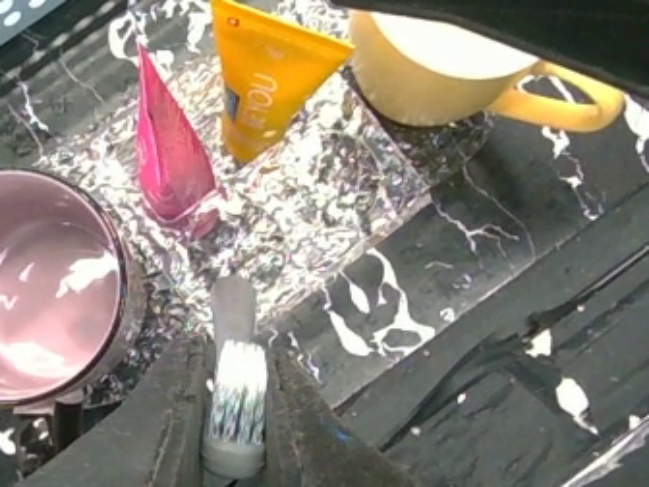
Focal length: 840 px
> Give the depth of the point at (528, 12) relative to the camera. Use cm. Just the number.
16.3
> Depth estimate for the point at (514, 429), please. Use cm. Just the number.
40.0
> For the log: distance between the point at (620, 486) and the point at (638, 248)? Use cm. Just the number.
11.3
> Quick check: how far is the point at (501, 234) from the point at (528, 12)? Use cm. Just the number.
25.5
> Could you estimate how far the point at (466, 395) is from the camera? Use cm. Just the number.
40.2
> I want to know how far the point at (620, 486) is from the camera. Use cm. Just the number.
39.8
